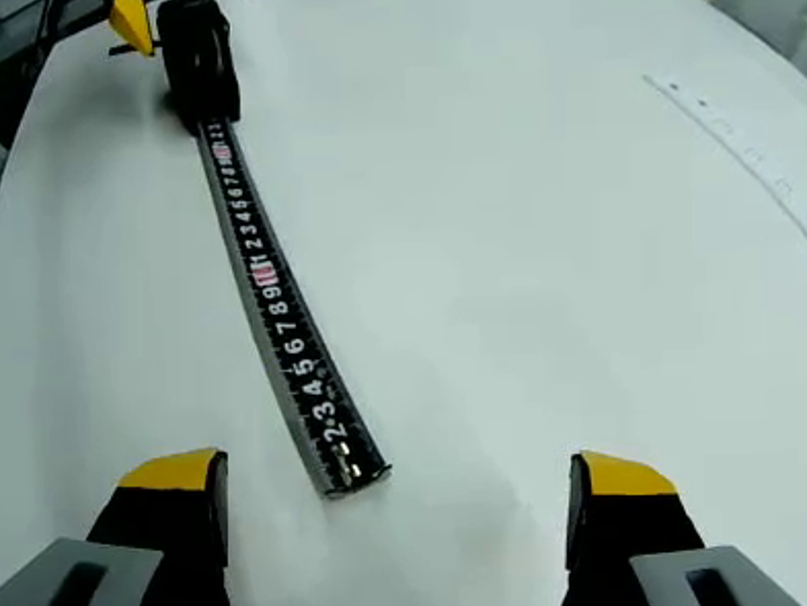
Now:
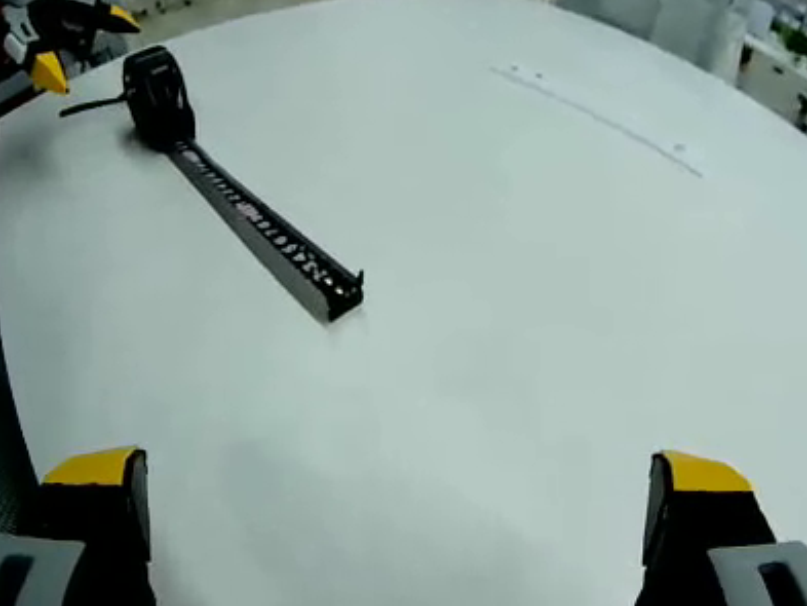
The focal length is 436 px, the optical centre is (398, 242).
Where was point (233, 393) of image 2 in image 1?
hidden
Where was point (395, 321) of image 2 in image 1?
[410, 497]
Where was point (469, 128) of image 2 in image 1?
[599, 175]
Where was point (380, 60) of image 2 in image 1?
[502, 42]
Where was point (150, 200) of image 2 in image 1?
[156, 206]
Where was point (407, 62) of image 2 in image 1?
[536, 52]
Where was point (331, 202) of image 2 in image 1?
[379, 271]
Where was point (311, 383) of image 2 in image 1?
[277, 550]
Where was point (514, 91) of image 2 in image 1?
[664, 124]
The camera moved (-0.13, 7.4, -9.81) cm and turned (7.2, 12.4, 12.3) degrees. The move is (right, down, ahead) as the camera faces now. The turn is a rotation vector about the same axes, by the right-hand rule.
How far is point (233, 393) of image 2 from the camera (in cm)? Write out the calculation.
Match in image 1: hidden, so can't triangulate
Depth ≈ 19.5 cm
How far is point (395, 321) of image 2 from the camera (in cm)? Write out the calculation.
Match in image 1: (410, 497)
Lens distortion: too large to triangulate
Depth ≈ 23.3 cm
